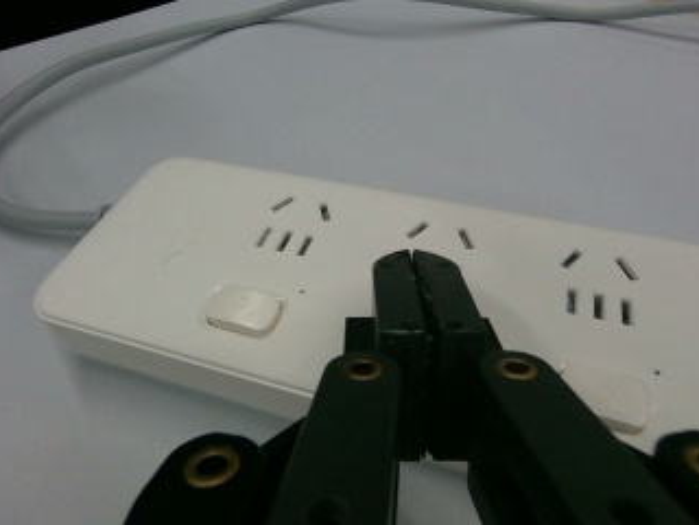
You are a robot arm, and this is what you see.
**Question:** How far away does point (588, 110) sit from the point where this was shot?
[A] 35.4 cm
[B] 21.5 cm
[C] 58.3 cm
**Answer:** [B]

**Question:** Let me check the distance from point (60, 248) to point (298, 208).
[A] 9.9 cm
[B] 16.6 cm
**Answer:** [A]

**Question:** Is it point (649, 228) or point (298, 208) that's farther from the camera?
[A] point (649, 228)
[B] point (298, 208)
**Answer:** [A]

**Question:** Give the depth of point (60, 248) relative to the camera.
[A] 28.5 cm
[B] 17.8 cm
[C] 11.2 cm
**Answer:** [B]

**Question:** Find which of point (492, 318) and point (551, 97) lies farther from the camera.
[A] point (551, 97)
[B] point (492, 318)
**Answer:** [A]

